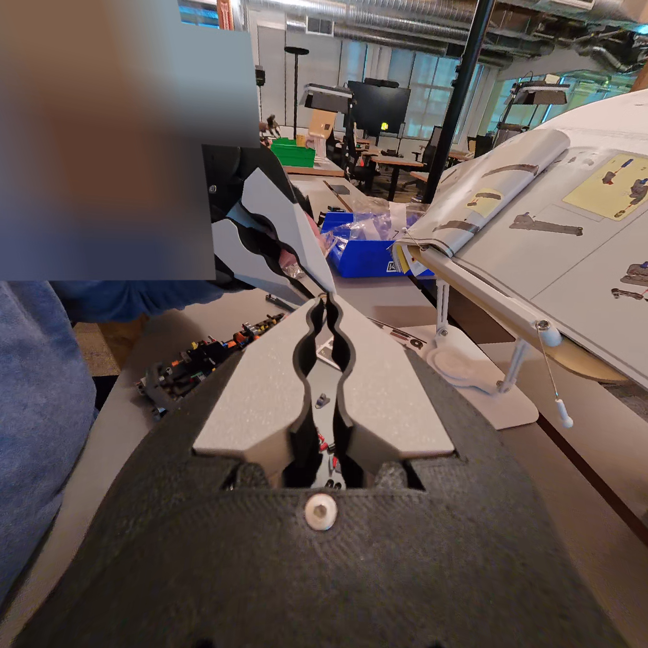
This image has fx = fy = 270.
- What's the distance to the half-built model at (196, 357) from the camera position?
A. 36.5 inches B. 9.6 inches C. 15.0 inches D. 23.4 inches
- C
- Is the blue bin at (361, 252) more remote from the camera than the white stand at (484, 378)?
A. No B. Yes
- B
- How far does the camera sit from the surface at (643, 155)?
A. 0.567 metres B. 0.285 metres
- B
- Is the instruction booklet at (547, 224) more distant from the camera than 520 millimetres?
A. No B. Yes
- A
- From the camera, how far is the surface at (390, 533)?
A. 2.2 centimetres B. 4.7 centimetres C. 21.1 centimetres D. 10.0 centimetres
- B
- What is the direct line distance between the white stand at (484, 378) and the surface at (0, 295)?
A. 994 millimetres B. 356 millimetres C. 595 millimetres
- C
